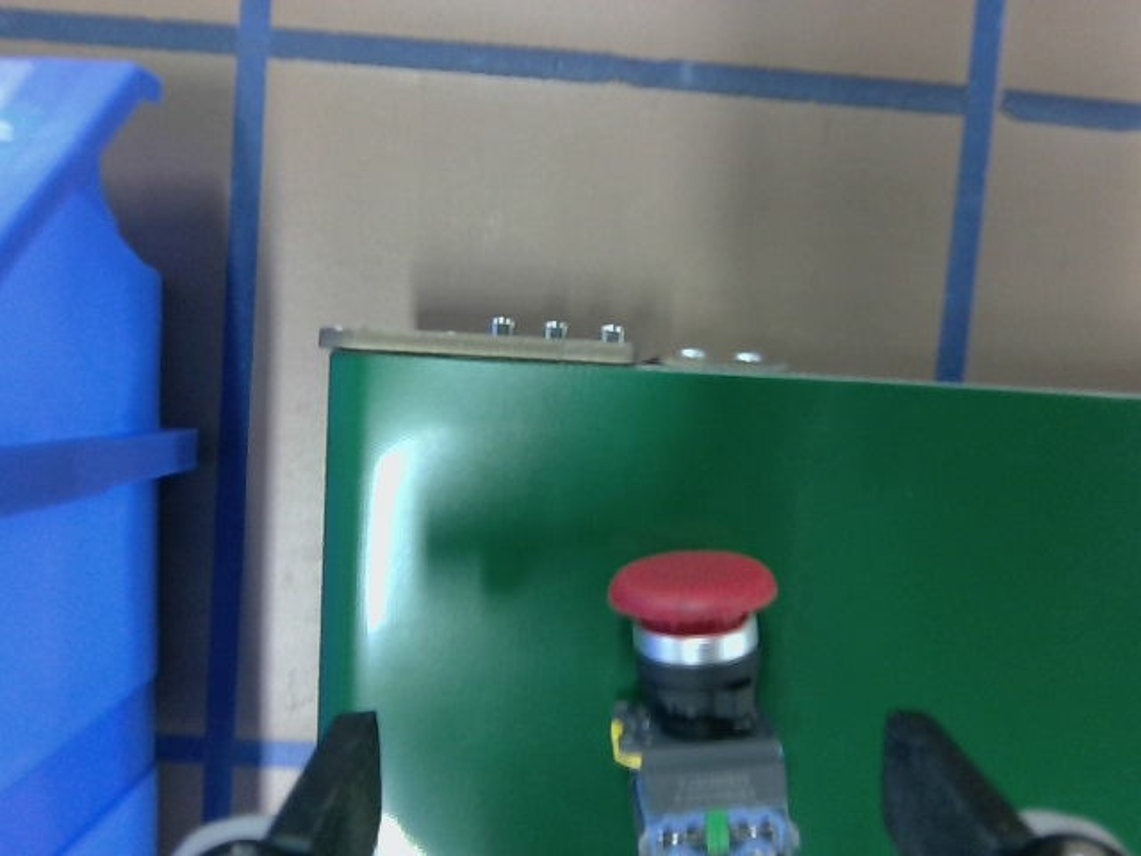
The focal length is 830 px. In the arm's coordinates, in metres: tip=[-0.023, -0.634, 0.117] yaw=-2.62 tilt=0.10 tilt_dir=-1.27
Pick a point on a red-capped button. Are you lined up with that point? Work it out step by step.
Red-capped button: at (687, 592)
Where the gripper would land: (619, 646)
Offset right in the image ≈ 0.017 m
Offset up in the image ≈ 0.015 m
Image right, in the arm's axes = (cos(yaw), sin(yaw)) = (cos(-2.62), sin(-2.62)) = (-0.867, -0.498)
Image up, in the arm's axes = (-sin(yaw), cos(yaw)) = (0.498, -0.867)
Move = offset right × image right + offset up × image up = 0.017 × (-0.867, -0.498) + 0.015 × (0.498, -0.867) = (-0.007, -0.021) m
New position = tip + move = (-0.023, -0.634) + (-0.007, -0.021) = (-0.030, -0.655) m
Length of the move = √((-0.007)² + (-0.021)²) = 0.022 m
Lined up (within 0.02 m)? 0.022 ≥ 0.02, so no
